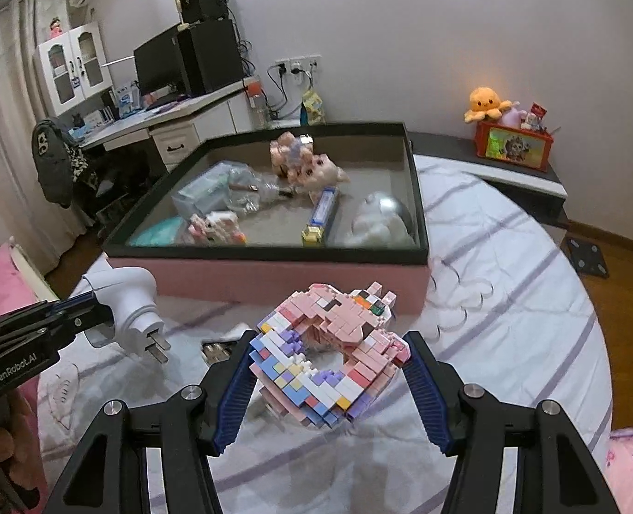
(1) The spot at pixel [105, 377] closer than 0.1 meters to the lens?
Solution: nope
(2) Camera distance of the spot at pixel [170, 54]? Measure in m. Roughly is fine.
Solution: approx. 1.15 meters
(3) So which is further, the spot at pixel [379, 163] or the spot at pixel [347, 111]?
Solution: the spot at pixel [347, 111]
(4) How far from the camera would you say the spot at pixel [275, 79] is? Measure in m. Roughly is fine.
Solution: approx. 1.27 meters
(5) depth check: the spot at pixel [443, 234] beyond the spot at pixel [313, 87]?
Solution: nope
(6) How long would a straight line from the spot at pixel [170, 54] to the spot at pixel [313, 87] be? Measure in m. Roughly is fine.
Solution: approx. 0.88 meters
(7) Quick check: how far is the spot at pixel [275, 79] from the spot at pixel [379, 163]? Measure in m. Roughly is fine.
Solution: approx. 1.26 meters
